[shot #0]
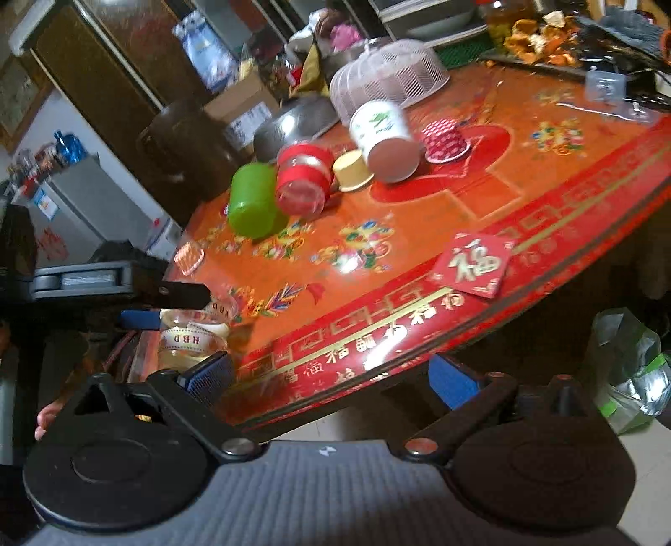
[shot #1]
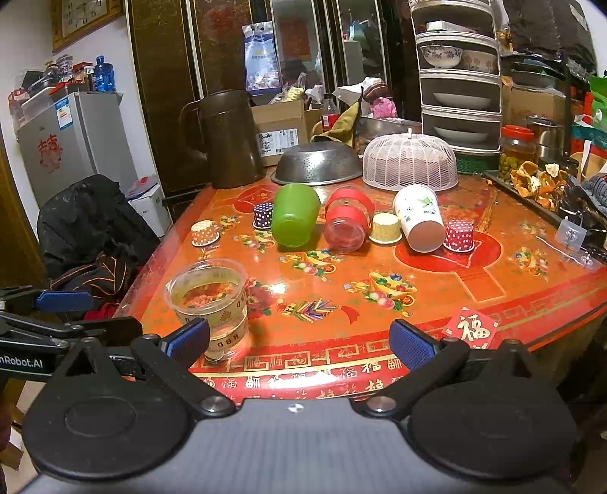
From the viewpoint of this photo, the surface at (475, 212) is 43.3 cm away.
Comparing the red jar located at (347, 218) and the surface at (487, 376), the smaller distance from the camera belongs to the surface at (487, 376).
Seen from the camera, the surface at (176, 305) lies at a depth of 22.0 cm.
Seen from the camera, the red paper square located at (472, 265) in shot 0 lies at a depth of 19.1 cm.
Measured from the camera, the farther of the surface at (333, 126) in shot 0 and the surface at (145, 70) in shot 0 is the surface at (145, 70) in shot 0.
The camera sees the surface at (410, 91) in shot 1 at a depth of 114.6 cm.
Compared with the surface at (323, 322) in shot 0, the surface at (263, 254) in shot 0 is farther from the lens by 12.4 cm.
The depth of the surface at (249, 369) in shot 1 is 23.9 cm.
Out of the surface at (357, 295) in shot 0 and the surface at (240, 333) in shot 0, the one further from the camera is the surface at (240, 333) in shot 0.
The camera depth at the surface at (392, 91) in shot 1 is 116.4 cm.
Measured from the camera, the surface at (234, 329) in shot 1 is 22.8 cm away.
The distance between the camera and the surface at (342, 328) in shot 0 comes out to 21.9 cm.
